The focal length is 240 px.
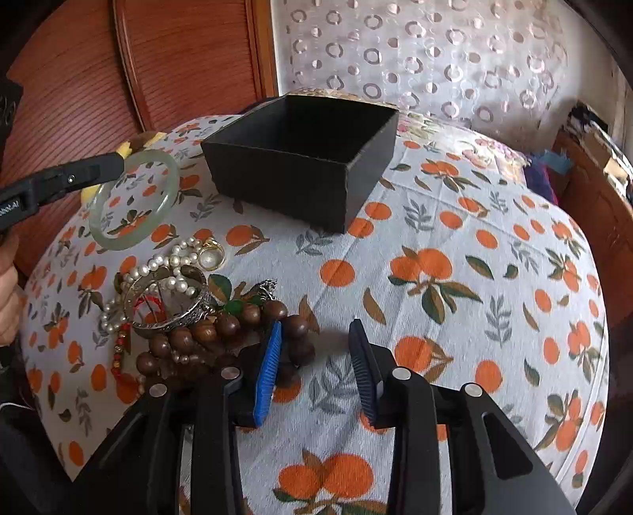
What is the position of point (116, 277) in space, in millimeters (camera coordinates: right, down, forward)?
(-172, 9, 159)

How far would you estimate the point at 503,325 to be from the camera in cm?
12.1

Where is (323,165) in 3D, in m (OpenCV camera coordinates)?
(0.004, -0.057, 0.128)

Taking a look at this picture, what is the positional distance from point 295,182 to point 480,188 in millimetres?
194

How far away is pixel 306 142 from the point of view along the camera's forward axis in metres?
0.241

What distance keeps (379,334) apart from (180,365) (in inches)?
4.38

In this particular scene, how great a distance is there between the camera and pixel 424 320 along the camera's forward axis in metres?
0.129

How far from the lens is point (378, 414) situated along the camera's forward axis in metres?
0.064

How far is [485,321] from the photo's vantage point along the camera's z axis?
12.4cm

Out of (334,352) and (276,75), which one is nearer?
(334,352)

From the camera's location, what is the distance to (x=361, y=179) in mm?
154

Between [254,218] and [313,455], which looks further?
[254,218]

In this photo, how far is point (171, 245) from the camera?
0.175 metres

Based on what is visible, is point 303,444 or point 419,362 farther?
point 419,362

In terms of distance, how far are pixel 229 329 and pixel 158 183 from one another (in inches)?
9.05

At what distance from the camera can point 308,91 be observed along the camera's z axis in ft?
3.725

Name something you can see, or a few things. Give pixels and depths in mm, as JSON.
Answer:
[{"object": "bedspread", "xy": [434, 245], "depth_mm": 161}, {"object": "open black box", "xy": [312, 158], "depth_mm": 127}]

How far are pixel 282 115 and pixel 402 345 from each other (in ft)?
0.813
